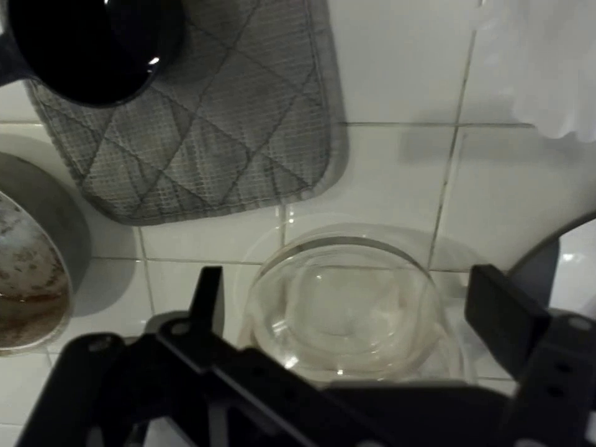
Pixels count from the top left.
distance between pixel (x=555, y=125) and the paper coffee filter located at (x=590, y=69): 0.036 m
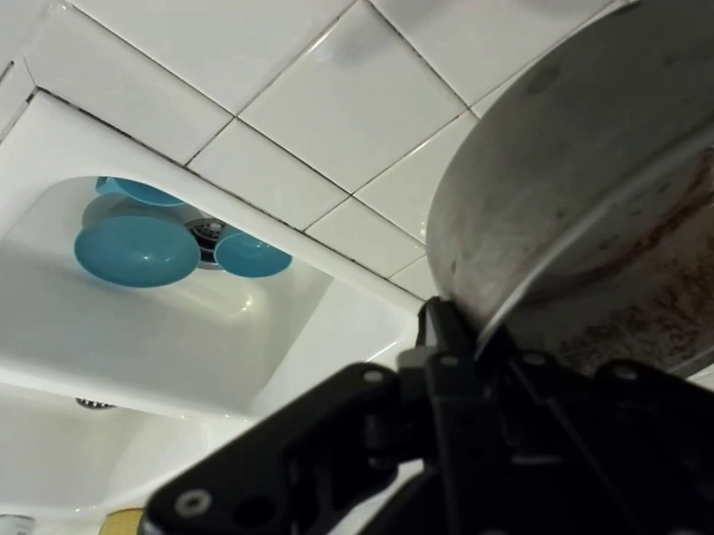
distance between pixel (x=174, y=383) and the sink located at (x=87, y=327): 0.136 m
